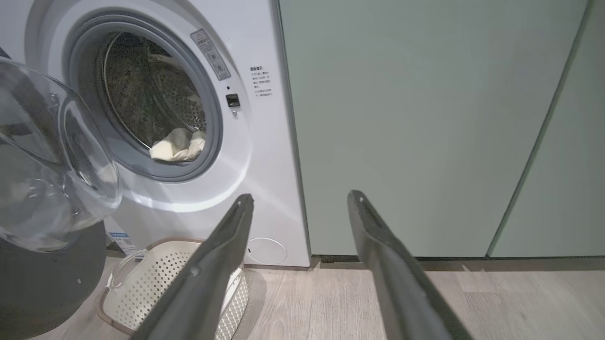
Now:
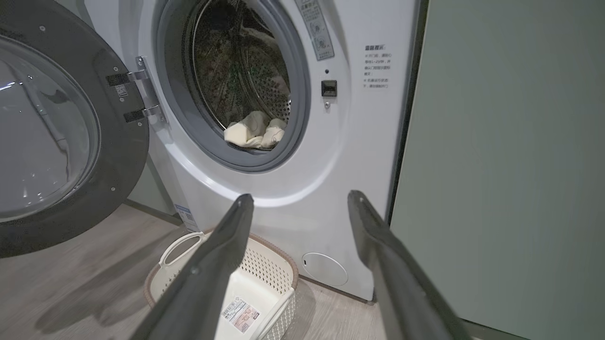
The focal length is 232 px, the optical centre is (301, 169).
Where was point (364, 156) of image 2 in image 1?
[270, 147]
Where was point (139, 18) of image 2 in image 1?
[46, 58]
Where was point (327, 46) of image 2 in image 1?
[224, 70]
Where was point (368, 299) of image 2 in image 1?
[307, 265]
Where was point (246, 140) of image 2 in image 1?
[173, 155]
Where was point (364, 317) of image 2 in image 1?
[307, 281]
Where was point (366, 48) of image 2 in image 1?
[250, 69]
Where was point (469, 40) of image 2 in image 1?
[314, 58]
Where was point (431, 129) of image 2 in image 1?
[308, 119]
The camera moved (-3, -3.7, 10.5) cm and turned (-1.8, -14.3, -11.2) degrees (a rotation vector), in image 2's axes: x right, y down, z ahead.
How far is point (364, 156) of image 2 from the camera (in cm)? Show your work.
In image 1: (270, 147)
Lens distortion: small
Corrected for the turn = (270, 147) rotated by (1.8, 14.3, 11.2) degrees = (333, 140)
Parallax in x = 333 − 364 = -31 px
Pixels from centre = 333 − 301 = 32 px
Depth = (focal length × move right − pixels from centre × move ahead) / parallax = (232 × (-3) − 32 × 10.5) / (-31) = (-696 − 336) / (-31) = -1032 / (-31) = 33.3 cm
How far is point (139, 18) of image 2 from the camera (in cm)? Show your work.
In image 1: (46, 58)
Lens distortion: too large to triangulate
Depth by eye ≈ 40.6 cm
